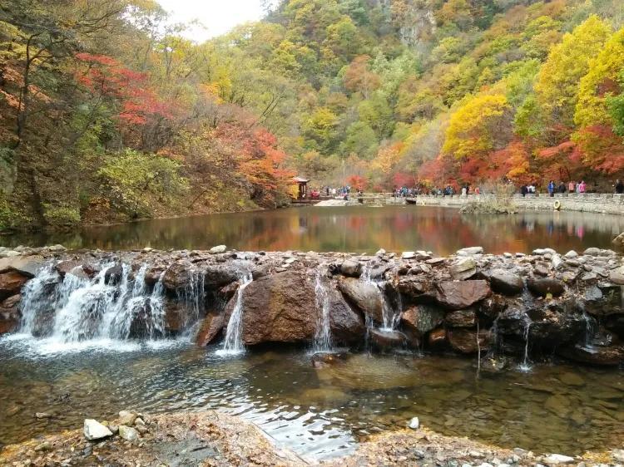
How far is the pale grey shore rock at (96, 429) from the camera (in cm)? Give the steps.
Edge pixels: (83, 432), (112, 432)
Physical span ≈ 28.3 cm
Span in pixels = 112 - 83 = 29 px
Focal length ≈ 450 px
Depth = focal length × physical span / span in pixels = 450 × 28.3 / 29 = 439.1 cm
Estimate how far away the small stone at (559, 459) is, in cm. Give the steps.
Edge pixels: (544, 459), (574, 459)
Physical span ≈ 26.4 cm
Span in pixels = 574 - 544 = 30 px
Depth = focal length × physical span / span in pixels = 450 × 26.4 / 30 = 396.0 cm
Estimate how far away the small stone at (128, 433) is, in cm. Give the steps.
Edge pixels: (118, 430), (139, 436)
Physical span ≈ 21.3 cm
Span in pixels = √((139 - 118)² + (436 - 430)²) = 22 px
Depth = focal length × physical span / span in pixels = 450 × 21.3 / 22 = 435.7 cm
